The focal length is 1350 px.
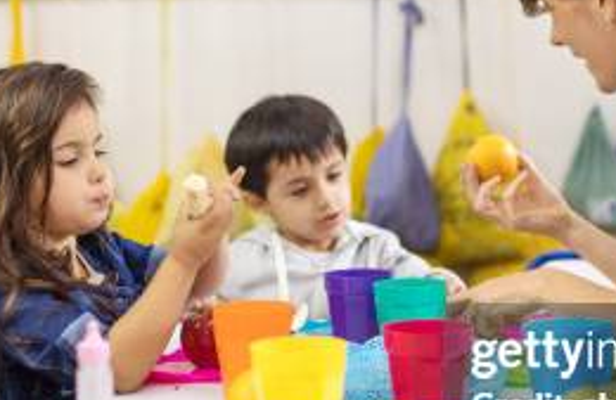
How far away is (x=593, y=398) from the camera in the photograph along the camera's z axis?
1.16 m

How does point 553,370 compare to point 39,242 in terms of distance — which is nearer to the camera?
point 553,370

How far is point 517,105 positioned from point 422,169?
14.3 inches

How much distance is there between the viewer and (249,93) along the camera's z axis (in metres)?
3.65

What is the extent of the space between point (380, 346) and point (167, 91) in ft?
6.77

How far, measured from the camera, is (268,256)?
105 inches

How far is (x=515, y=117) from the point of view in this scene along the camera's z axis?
359 centimetres

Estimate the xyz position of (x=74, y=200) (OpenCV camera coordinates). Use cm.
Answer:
(-32, 0, 183)

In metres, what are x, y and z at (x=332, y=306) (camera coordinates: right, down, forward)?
(0.03, 0.14, 1.80)

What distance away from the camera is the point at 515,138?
3.60 m

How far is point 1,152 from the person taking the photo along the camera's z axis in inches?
71.3

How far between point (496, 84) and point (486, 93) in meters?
0.04

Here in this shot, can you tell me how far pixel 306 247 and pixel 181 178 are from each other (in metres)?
0.88

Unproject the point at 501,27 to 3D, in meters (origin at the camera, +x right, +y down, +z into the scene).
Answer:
(0.51, -0.46, 3.58)

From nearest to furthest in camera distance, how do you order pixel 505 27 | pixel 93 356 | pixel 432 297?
pixel 93 356 → pixel 432 297 → pixel 505 27

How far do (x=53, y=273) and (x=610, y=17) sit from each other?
2.73 ft

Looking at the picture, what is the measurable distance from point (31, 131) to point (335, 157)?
99 cm

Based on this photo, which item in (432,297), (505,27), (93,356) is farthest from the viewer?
(505,27)

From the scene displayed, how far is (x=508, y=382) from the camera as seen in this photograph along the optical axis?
5.11ft

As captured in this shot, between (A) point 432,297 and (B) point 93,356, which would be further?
(A) point 432,297

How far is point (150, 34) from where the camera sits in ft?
12.0

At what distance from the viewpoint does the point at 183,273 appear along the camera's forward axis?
165cm
